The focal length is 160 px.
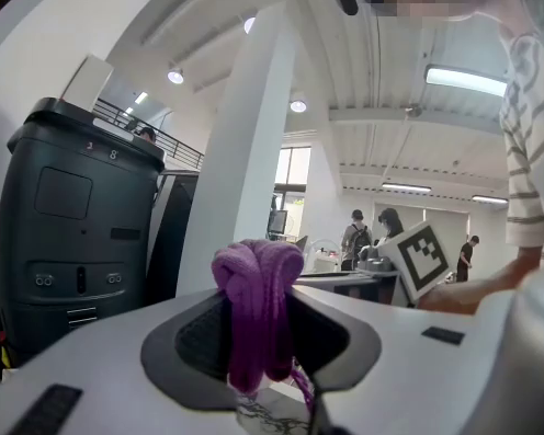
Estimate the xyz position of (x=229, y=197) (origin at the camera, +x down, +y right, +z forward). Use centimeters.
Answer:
(-6.2, -13.2, 50.7)

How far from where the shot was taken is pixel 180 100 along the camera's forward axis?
418.3 cm

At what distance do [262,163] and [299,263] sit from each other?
50.8 centimetres

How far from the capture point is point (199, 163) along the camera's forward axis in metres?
5.282

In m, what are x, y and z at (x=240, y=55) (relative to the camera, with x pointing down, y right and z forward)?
(-0.831, -0.138, 0.620)

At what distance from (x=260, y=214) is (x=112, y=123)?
54.9 cm

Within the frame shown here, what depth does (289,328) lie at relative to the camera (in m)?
0.096

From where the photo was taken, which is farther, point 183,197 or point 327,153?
point 327,153

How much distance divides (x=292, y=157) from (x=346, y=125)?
379.5 centimetres

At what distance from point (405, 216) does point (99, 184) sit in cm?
607.0

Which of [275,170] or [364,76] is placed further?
[364,76]

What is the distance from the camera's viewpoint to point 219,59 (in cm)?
295.6

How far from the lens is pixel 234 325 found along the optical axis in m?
0.091

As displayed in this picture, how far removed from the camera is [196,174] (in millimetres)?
790

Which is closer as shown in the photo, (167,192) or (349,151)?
(167,192)

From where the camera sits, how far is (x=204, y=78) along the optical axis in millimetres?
3569

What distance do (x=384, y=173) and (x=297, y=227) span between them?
3223 millimetres

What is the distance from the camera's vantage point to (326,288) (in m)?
0.162

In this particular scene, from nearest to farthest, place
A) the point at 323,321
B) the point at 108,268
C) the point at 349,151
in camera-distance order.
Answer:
the point at 323,321
the point at 108,268
the point at 349,151

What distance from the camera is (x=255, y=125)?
1.652 feet

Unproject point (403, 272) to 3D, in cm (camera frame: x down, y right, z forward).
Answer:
(5.3, 12.4, 13.5)

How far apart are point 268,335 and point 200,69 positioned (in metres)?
5.494

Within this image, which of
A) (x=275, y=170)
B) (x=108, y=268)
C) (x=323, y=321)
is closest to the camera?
(x=323, y=321)
